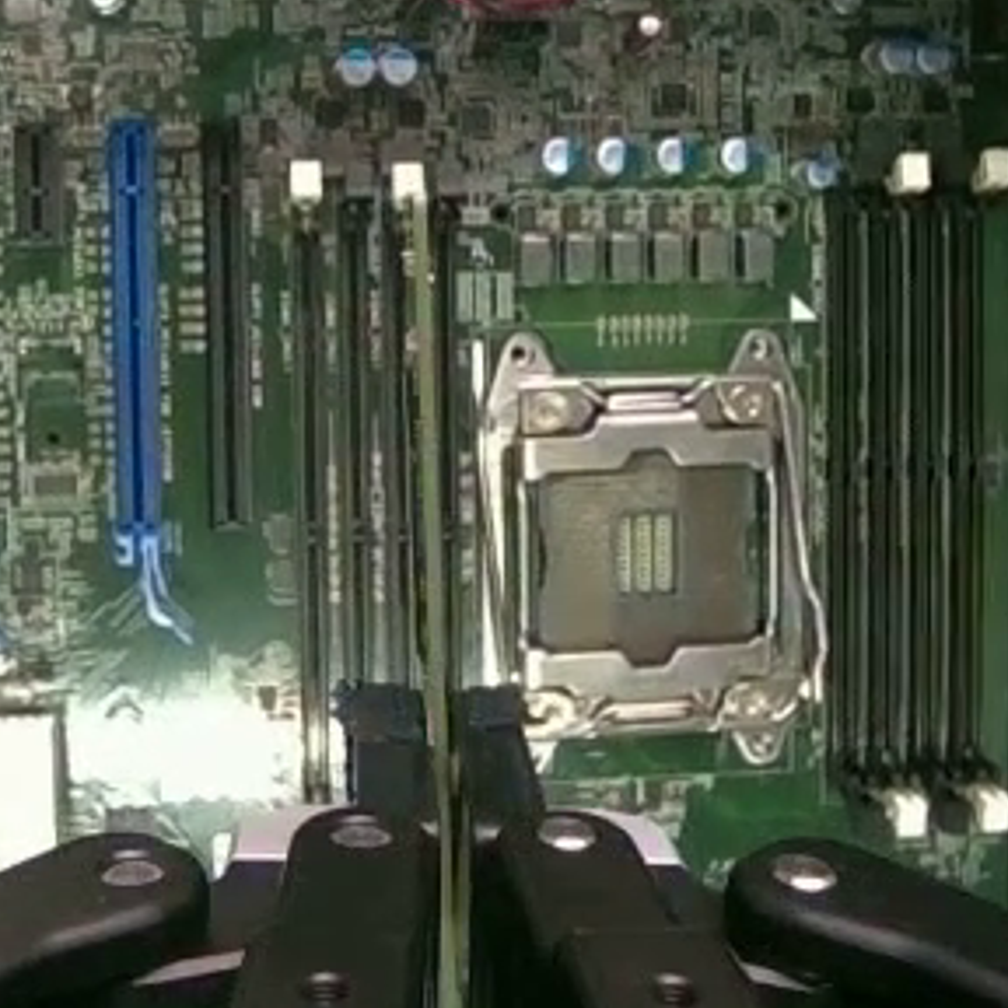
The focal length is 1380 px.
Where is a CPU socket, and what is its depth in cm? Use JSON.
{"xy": [645, 596], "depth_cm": 32.2}
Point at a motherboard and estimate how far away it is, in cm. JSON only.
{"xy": [155, 348], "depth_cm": 31.1}
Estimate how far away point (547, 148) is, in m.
0.314
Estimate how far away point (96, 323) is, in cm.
31.2
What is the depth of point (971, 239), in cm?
32.4
